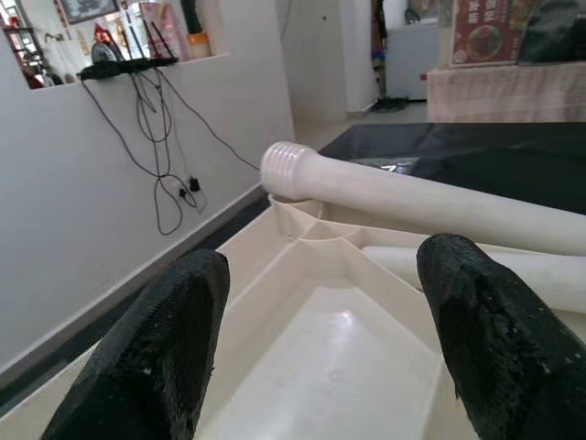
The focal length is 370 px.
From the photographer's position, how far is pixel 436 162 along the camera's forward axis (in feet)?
1.363

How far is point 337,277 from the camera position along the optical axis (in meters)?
0.231

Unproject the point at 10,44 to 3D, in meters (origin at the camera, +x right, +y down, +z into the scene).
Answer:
(-0.831, -0.525, 1.080)

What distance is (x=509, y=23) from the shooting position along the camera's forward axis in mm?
990

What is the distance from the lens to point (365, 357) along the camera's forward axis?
0.189 m

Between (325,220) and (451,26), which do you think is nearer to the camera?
(325,220)

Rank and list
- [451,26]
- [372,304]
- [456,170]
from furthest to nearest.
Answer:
[451,26], [456,170], [372,304]

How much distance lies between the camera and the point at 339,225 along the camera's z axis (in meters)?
0.251

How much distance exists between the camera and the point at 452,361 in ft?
0.267

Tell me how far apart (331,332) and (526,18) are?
44.61 inches

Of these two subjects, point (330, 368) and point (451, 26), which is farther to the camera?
point (451, 26)

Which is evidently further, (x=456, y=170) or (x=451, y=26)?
(x=451, y=26)

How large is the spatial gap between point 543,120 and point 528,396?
1.234 meters

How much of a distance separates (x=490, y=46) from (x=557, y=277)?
3.623ft

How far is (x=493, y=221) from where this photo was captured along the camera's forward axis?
0.211 m

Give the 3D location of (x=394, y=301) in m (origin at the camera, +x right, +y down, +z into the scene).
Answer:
(0.054, 0.043, 0.199)

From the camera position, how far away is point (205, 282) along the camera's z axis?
8.4 centimetres

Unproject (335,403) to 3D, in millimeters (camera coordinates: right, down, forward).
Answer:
(20, 84, 171)

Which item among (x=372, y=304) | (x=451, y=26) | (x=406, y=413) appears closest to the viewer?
(x=406, y=413)

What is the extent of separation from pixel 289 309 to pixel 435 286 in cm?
15.0

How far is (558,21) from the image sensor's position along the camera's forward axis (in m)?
0.926

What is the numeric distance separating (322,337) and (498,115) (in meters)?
1.130

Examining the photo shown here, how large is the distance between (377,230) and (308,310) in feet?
0.222
